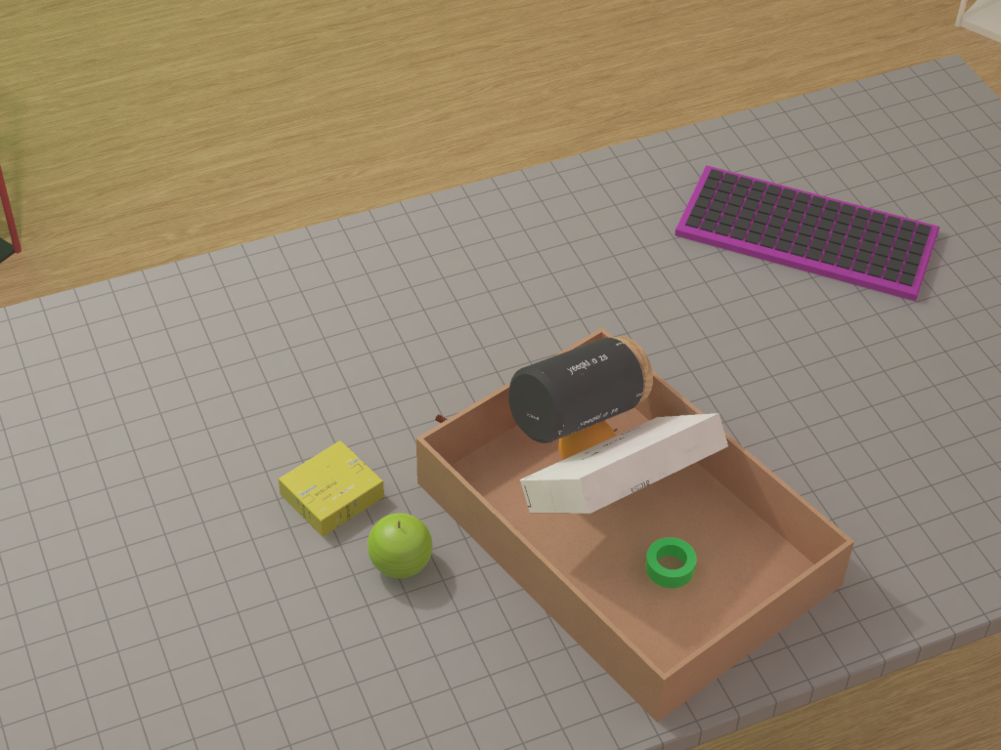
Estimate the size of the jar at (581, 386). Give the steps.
Actual span ≈ 16.0 cm
Edge pixels: (512, 415), (649, 359)
Span in the image = √((649 − 512)² + (415 − 359)²) = 148 px
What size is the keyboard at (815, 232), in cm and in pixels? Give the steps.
Actual span ≈ 29.8 cm
Edge pixels: (690, 199), (926, 263)
Span in the image = √((926 − 690)² + (263 − 199)²) = 245 px
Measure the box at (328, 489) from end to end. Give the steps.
Actual span ≈ 8.8 cm
Edge pixels: (296, 510), (366, 465)
Span in the image = √((366 − 296)² + (510 − 465)²) = 83 px
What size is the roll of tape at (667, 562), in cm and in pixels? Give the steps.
Actual span ≈ 5.1 cm
Edge pixels: (646, 559), (695, 566)
Span in the image = √((695 − 646)² + (566 − 559)²) = 49 px
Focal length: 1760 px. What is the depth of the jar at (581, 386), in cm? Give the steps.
Distance = focal length × actual span / span in the image = 1760 × 16.0 / 148 = 190.3 cm
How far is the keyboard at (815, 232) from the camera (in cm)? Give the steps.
Distance = focal length × actual span / span in the image = 1760 × 29.8 / 245 = 214.1 cm
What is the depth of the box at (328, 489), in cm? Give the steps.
Distance = focal length × actual span / span in the image = 1760 × 8.8 / 83 = 186.6 cm
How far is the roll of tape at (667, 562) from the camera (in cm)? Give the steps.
Distance = focal length × actual span / span in the image = 1760 × 5.1 / 49 = 183.2 cm
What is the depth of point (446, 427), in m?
1.860
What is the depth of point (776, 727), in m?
2.468
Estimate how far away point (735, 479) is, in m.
1.876
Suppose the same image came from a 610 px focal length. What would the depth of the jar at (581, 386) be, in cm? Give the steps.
Distance = focal length × actual span / span in the image = 610 × 16.0 / 148 = 65.9 cm
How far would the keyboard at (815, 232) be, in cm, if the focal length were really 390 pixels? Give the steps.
Distance = focal length × actual span / span in the image = 390 × 29.8 / 245 = 47.4 cm
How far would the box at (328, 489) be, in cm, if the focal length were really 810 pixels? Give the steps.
Distance = focal length × actual span / span in the image = 810 × 8.8 / 83 = 85.9 cm
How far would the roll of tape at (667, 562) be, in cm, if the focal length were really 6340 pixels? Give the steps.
Distance = focal length × actual span / span in the image = 6340 × 5.1 / 49 = 659.9 cm
